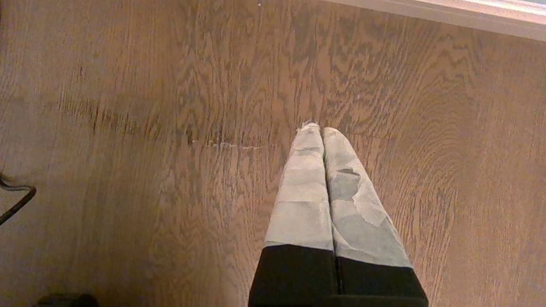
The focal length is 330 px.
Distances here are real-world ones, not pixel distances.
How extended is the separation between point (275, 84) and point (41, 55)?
40.5cm

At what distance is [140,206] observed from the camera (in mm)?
587

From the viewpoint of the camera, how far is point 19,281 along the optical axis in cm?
59.6

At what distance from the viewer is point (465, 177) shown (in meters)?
0.573

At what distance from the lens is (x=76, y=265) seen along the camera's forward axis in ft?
1.944

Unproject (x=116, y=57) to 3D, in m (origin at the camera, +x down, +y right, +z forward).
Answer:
(-0.166, -0.268, 0.582)

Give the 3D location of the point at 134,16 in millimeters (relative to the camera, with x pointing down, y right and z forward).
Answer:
(-237, -236, 579)

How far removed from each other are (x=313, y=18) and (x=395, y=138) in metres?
0.254

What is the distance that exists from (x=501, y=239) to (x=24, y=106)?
87.4 centimetres

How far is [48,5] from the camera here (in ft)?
1.911

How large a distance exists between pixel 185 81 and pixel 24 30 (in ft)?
0.942

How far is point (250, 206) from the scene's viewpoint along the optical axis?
582 mm

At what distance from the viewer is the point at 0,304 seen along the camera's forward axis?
598 millimetres

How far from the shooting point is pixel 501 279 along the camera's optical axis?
577 millimetres

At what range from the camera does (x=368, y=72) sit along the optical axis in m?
0.571

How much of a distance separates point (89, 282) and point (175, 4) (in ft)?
1.667

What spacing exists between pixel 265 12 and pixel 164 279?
1.635ft

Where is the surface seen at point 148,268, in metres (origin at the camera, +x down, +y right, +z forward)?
(0.203, -0.217, 0.589)
